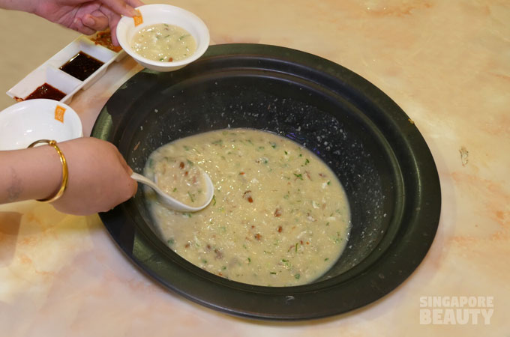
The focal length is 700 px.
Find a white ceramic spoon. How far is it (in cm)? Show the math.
Position in the image: (175, 201)
Endpoints: (131, 177), (211, 200)
Span in the image = sqrt((211 - 131)^2 + (200 - 177)^2) = 83 px
True span: about 9.2 cm
Distance from the camera = focal length * true span / span in the image = 700 * 9.2 / 83 = 77.6 cm
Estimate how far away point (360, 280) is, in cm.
70.2
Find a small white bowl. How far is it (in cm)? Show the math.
Position in the image: (169, 19)
Endpoints: (117, 31), (208, 34)
Span in the image = sqrt((208 - 117)^2 + (34 - 31)^2) = 91 px
True span: about 10.6 cm
Distance from the camera = focal length * true span / span in the image = 700 * 10.6 / 91 = 81.5 cm
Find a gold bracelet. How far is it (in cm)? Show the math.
Position in the image: (64, 169)
Endpoints: (50, 140), (59, 198)
Span in the image = sqrt((59 - 50)^2 + (198 - 140)^2) = 59 px
True span: about 5.3 cm
Distance from the camera = focal length * true span / span in the image = 700 * 5.3 / 59 = 62.9 cm
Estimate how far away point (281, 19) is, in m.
0.963
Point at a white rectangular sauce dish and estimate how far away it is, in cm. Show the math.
Position in the image: (60, 76)
Endpoints: (9, 95), (123, 50)
Span in the image = sqrt((123 - 9)^2 + (95 - 50)^2) = 123 px
True span: about 14.4 cm
Distance from the camera = focal length * true span / span in the image = 700 * 14.4 / 123 = 82.0 cm
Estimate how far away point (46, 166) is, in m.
0.636
